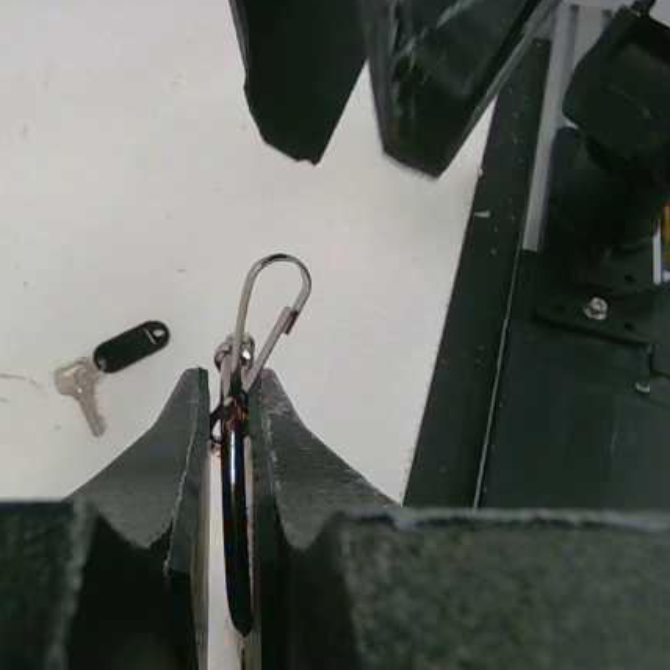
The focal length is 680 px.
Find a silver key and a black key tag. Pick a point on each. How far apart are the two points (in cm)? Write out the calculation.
Silver key: at (77, 376), depth ~ 39.6 cm
Black key tag: at (132, 345), depth ~ 40.7 cm
Offset across the image ~ 3.5 cm
Depth offset = 40.7 - 39.6 = 1.1 cm
Straight-line distance = sqrt(offset across the image**2 + depth offset**2) = sqrt(3.5**2 + 1.1**2) = 3.7 cm
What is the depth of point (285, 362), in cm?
40.1
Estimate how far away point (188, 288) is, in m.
0.436
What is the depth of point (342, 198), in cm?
48.6
